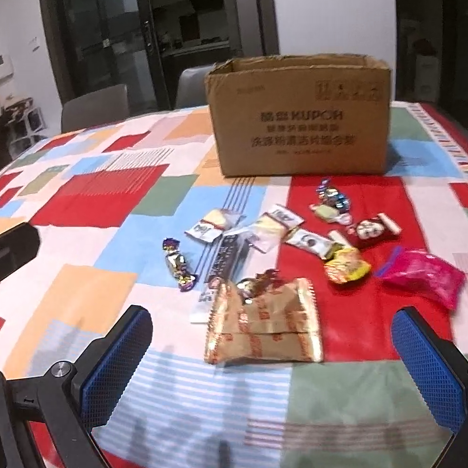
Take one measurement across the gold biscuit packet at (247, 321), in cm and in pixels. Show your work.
Real span ~ 8.1 cm
Opposite edges: (208, 322), (317, 320)
Span in the image = sqrt((317 - 208)**2 + (322 - 320)**2) = 109 px
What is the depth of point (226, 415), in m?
0.169
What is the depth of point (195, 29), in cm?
320.1
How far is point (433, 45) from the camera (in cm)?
264.2
